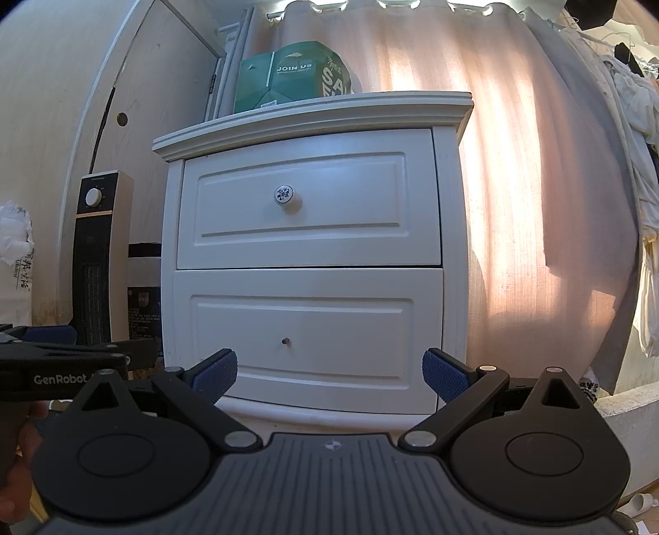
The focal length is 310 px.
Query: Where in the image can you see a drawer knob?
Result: (284, 194)
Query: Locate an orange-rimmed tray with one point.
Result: I don't see the orange-rimmed tray anywhere in the frame.
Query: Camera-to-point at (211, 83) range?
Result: about 41.5 inches
